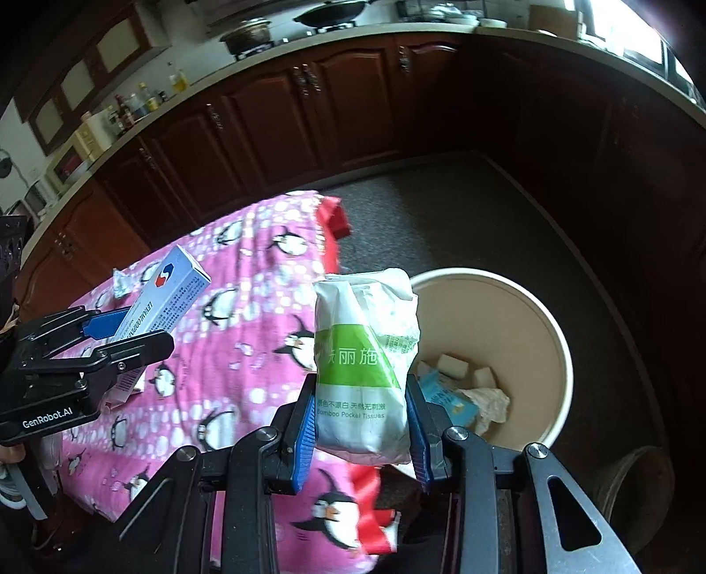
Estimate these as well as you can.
<question>What's the depth of point <358, 123> in this frame?</question>
<answer>Estimated at 102.0 cm.</answer>
<question>Tell me: point <268, 203> or point <148, 222>, which is nearer the camera?</question>
<answer>point <268, 203></answer>
<question>Say how far point <148, 222> is from point <369, 116>.</question>
<answer>Somewhere around 129.2 cm.</answer>
<question>What's the range from the camera to point <515, 230>?</question>
<answer>Around 92.1 cm.</answer>
